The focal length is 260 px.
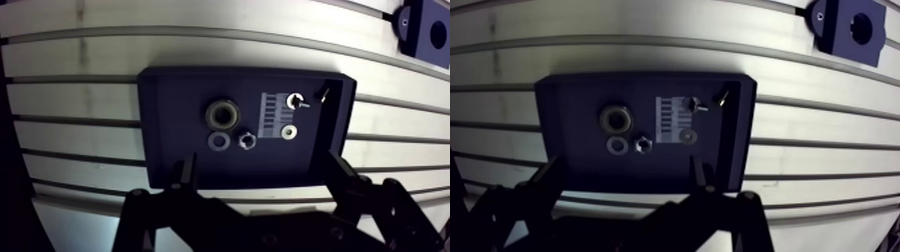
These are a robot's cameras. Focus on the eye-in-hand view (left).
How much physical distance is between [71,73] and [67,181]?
151 millimetres

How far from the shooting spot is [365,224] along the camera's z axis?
0.34 m

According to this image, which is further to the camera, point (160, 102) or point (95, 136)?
point (95, 136)

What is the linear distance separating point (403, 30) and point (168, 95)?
0.27 meters

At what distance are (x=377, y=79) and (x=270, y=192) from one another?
0.19m

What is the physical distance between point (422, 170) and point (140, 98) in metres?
0.43

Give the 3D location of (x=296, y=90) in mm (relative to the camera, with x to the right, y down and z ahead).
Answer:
(83, -39, 251)

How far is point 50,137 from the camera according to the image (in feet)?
0.90

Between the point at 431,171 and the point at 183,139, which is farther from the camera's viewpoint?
the point at 431,171

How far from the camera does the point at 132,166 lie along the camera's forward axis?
293 mm

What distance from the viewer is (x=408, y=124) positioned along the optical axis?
0.915 ft

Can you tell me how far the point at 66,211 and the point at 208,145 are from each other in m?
0.23

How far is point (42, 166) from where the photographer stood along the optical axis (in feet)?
0.96

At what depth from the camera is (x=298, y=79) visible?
24.6cm

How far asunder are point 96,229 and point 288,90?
1.040 ft

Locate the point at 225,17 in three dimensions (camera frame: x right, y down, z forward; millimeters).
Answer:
(9, -104, 226)

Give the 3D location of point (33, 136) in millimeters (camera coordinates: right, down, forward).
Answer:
(-236, 10, 273)

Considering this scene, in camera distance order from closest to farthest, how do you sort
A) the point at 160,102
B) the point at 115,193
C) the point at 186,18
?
1. the point at 186,18
2. the point at 160,102
3. the point at 115,193

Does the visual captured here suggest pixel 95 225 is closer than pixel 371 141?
No

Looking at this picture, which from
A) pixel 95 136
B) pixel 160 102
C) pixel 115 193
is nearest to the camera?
pixel 160 102

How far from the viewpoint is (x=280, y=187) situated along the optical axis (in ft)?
0.90

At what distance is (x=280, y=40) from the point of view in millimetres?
242

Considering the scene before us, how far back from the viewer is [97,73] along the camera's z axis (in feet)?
0.80
